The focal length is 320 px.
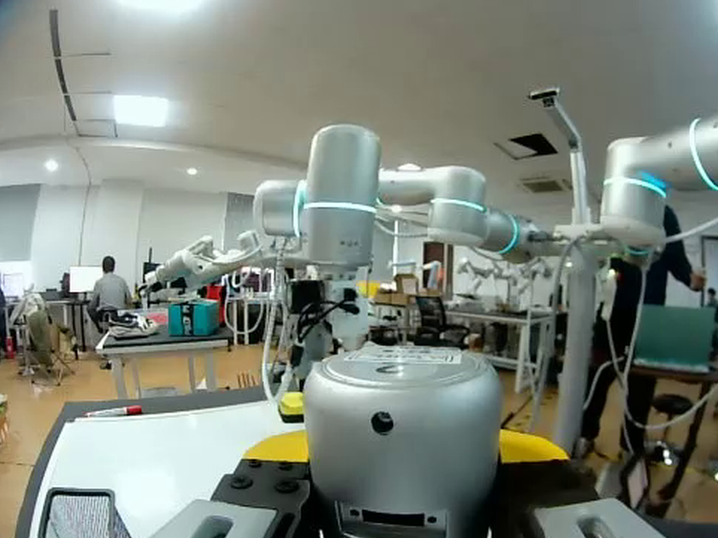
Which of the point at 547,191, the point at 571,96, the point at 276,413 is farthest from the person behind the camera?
the point at 547,191

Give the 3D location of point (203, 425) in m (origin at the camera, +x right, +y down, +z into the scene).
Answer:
(-0.309, 0.282, 0.495)

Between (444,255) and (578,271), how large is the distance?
4.462m

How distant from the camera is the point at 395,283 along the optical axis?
185.64 inches

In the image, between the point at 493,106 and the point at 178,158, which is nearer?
the point at 493,106

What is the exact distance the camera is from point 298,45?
1792 millimetres

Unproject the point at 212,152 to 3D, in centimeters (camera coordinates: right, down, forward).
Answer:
(-186.1, -145.2, 344.4)

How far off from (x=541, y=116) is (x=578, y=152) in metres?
1.955

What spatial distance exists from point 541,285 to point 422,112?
3.266m

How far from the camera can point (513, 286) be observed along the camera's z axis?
127.87 inches

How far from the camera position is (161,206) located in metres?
4.108

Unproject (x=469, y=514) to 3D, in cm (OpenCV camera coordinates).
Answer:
(2.5, 6.2, 5.8)

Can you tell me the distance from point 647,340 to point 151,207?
5.502 metres

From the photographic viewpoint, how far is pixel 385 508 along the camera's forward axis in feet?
0.188

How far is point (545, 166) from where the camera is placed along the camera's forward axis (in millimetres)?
3249

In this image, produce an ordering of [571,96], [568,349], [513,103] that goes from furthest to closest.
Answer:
[513,103] > [571,96] > [568,349]

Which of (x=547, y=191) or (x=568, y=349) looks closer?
(x=568, y=349)

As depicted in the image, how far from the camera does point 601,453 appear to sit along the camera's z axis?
1267 mm

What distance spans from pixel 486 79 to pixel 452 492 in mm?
2588

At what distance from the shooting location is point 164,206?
13.586 ft

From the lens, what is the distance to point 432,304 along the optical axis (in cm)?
344.5

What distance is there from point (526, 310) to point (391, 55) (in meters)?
2.908

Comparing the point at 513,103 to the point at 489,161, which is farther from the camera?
the point at 489,161
